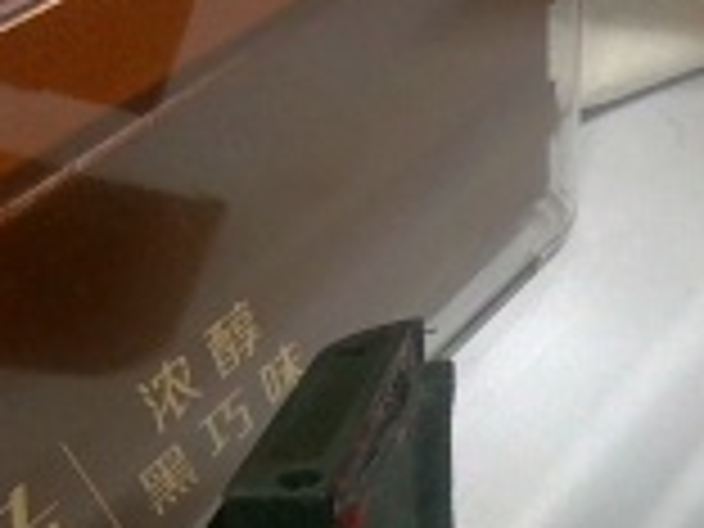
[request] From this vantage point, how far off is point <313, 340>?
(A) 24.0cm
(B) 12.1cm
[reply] (B)
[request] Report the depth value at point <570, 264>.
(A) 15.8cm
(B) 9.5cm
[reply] (A)
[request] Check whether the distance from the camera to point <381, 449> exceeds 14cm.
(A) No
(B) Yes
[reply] (A)
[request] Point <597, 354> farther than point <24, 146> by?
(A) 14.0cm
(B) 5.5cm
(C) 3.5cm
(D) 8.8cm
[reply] (B)
